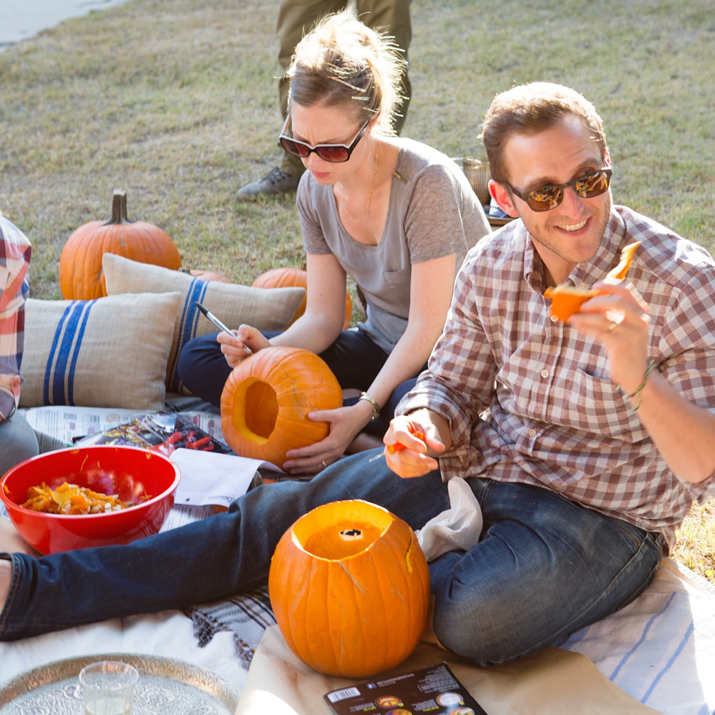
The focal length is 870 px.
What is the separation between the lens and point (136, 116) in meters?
7.83

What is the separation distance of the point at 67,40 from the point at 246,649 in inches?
373

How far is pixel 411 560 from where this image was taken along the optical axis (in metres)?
1.80

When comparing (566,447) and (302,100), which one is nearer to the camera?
(566,447)

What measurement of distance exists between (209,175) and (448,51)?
382 centimetres

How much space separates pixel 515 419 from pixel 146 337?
1581 mm

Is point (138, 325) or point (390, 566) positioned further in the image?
point (138, 325)

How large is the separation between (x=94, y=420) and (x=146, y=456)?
693 mm

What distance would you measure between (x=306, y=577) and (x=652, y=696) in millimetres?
734

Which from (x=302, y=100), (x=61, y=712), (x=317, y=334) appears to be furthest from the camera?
(x=317, y=334)

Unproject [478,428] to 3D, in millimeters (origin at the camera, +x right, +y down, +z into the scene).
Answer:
(294, 173, 2115)

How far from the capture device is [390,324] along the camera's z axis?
2.93 m

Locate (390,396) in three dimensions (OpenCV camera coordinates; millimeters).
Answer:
(100, 121, 2678)

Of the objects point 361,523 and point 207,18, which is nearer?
point 361,523

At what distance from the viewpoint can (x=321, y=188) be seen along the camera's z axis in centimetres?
283

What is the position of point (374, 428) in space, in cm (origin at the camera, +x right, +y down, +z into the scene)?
(5, 23, 282)

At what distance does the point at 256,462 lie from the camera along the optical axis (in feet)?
8.49

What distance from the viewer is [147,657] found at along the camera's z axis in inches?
64.2

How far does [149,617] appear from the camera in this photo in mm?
2002

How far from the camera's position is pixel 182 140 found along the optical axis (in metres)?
7.27

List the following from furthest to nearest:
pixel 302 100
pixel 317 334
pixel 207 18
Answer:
pixel 207 18 → pixel 317 334 → pixel 302 100

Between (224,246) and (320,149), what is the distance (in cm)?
281

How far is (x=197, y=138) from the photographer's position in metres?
7.29
